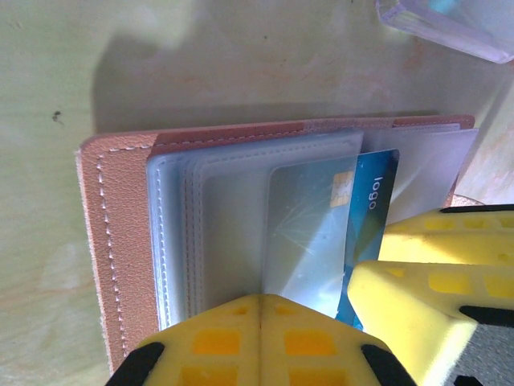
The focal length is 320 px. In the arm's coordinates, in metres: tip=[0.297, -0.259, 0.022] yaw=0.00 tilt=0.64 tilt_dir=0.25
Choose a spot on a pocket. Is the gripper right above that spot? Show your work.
Pocket: at (309, 233)
Spot straight below the gripper: (260, 291)
Gap right in the picture ~ 0.015 m
Gap up in the picture ~ 0.016 m
Picture right, in the arm's axes = (cos(yaw), sin(yaw)) = (cos(0.00), sin(0.00)) = (1.000, 0.000)
Picture up, in the arm's axes = (-sin(yaw), cos(yaw)) = (0.000, 1.000)
Move = gap right * picture right + gap up * picture up = 0.015 * (1.000, 0.000) + 0.016 * (0.000, 1.000) = (0.015, 0.016) m
Target = tip + move = (0.297, -0.259) + (0.015, 0.016) = (0.312, -0.243) m
Length of the move = sqrt(0.015**2 + 0.016**2) = 0.022 m
Lined up (within 0.02 m)? 0.022 >= 0.02, so no
